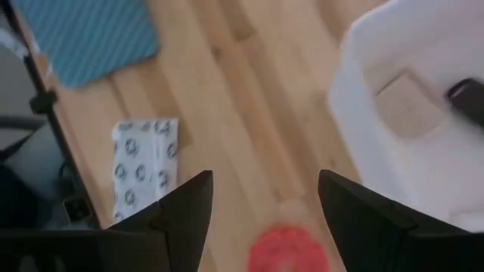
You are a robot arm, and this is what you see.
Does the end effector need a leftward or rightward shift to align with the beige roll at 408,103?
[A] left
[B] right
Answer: B
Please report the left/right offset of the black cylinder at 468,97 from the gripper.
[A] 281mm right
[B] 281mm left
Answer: A
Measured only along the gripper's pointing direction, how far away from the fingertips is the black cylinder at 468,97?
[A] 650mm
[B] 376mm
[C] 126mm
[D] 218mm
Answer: D
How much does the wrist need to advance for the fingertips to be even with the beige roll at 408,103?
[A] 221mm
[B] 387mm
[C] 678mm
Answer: A
